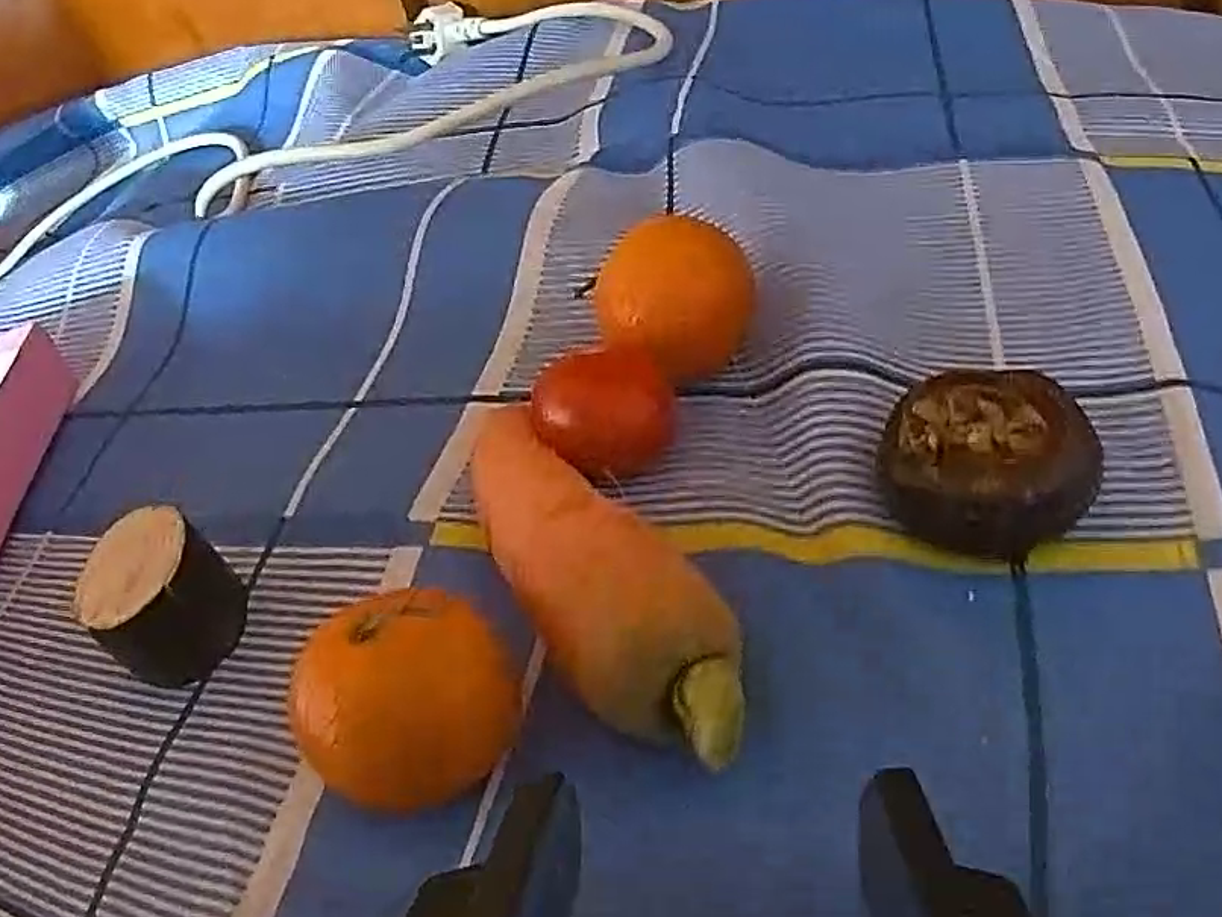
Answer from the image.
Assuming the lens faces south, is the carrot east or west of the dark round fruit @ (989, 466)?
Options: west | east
east

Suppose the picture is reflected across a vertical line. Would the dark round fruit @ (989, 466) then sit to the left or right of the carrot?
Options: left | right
left

